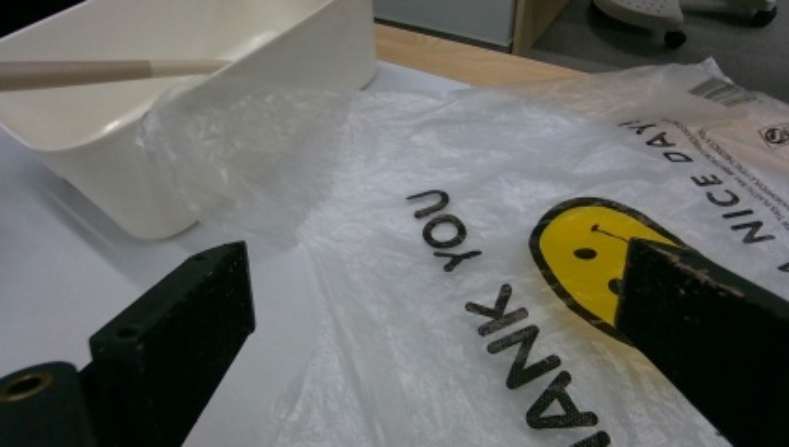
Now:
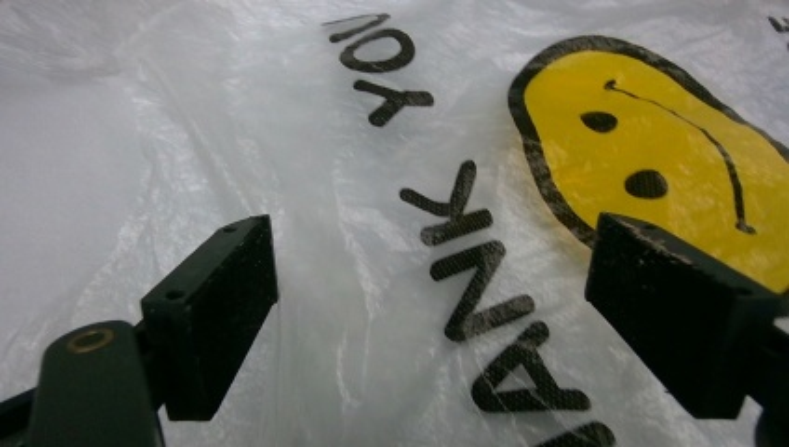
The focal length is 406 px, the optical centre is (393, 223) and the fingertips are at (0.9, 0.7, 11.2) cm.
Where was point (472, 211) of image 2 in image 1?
[512, 311]
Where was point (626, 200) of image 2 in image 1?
[611, 296]
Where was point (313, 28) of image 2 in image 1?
[401, 202]
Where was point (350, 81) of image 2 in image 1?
[431, 251]
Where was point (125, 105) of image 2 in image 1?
[306, 265]
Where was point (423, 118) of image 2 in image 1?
[474, 262]
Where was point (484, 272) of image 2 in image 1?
[526, 344]
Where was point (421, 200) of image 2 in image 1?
[479, 308]
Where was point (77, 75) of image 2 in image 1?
[281, 246]
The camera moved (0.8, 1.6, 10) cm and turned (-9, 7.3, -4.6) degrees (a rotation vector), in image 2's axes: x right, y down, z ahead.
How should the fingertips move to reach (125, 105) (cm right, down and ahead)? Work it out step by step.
In image 1: (306, 265)
Lens distortion: small
Corrected for the turn = (306, 265) rotated by (9, -7.3, 4.6) degrees = (250, 192)
Disparity in x = 250 - 125 = 125 px
Pixels from centre = 250 - 393 = -143 px
Depth = (focal length · move right - pixels from centre · move ahead) / disparity = (406 · 0.8 - (-143) · 10) / 125 = (324.8 - (-1430)) / 125 = 1754.8 / 125 = 14.0 cm
Right of the camera = (x - centre x) · depth / focal length = (125 - 393) · 14.0 / 406 = -9.2 cm
Down from the camera = (y - centre y) · depth / focal length = (105 - 223) · 14.0 / 406 = -4.1 cm
Offset = (right, down, depth) - fingertips = (-9.2, -4.1, 14.0) - (0.9, 0.7, 11.2) = (-10.1, -4.8, 2.8) cm
Would the fingertips close on that exact spot? no
